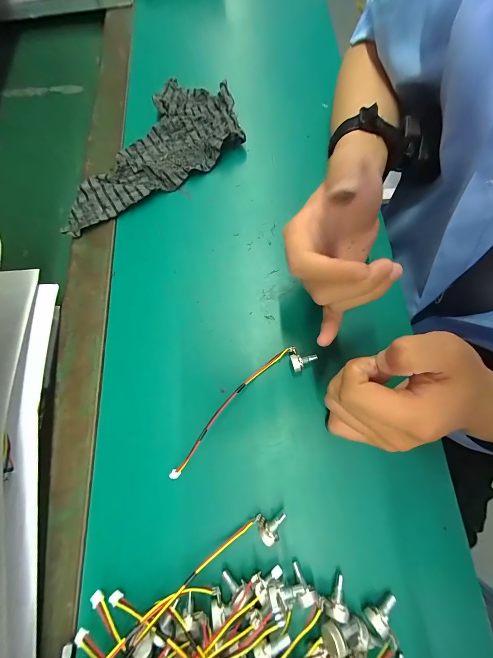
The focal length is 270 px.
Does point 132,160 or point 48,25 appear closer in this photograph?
point 132,160

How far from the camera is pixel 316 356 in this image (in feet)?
0.809

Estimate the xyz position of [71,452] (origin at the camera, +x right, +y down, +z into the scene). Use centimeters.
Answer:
(-15.6, 11.0, 24.1)

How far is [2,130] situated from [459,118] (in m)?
0.669

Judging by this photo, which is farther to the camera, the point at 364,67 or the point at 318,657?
the point at 364,67

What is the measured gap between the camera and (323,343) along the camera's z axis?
8.02 inches

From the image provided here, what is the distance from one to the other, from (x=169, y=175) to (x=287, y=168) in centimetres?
134.2

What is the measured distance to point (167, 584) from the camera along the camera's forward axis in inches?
8.21

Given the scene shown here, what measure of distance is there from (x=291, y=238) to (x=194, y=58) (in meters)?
0.811

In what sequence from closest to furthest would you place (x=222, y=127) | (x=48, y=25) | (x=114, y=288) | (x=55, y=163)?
(x=114, y=288) < (x=222, y=127) < (x=48, y=25) < (x=55, y=163)

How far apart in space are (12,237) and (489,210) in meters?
0.902

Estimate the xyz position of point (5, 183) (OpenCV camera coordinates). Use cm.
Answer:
(-50.6, -30.6, 56.7)

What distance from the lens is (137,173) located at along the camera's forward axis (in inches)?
12.74

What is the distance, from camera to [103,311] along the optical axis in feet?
0.919

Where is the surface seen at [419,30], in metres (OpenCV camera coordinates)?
(0.148, -0.255, 0.232)

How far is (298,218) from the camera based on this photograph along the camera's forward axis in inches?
8.15

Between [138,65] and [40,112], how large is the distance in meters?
0.187

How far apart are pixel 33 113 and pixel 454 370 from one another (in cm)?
66.7

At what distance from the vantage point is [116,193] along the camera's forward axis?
31.5cm

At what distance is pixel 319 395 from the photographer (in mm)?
246

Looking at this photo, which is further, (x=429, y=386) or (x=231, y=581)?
(x=231, y=581)

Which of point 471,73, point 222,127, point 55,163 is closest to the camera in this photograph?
point 471,73

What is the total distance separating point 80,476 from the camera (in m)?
0.234
